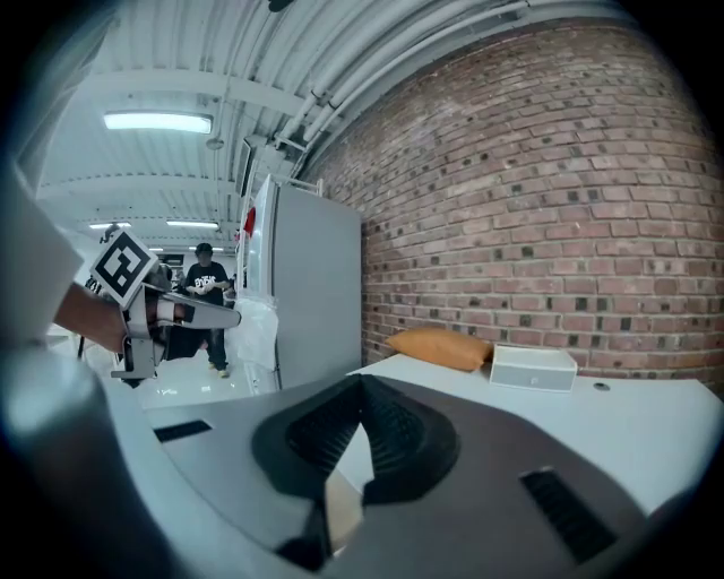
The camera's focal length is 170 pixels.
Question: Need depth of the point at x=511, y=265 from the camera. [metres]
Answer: 0.493 metres.

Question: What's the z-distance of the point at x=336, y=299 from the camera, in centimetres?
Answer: 87.7 centimetres.

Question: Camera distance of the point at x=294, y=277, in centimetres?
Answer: 71.6 centimetres.

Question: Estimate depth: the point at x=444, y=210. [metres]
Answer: 0.675 metres.

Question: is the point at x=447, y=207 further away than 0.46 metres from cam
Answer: Yes.

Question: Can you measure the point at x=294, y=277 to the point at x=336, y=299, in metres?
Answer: 0.249 metres.

